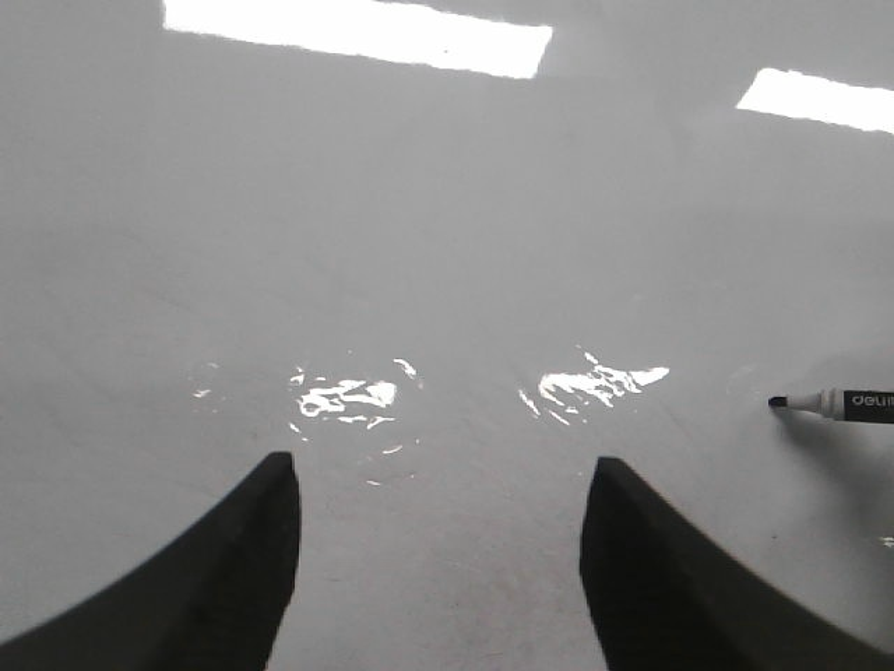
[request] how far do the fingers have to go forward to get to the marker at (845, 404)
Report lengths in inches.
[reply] around 6.9 in
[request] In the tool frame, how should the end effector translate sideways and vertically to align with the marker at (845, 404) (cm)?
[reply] right 18.0 cm, then down 7.7 cm
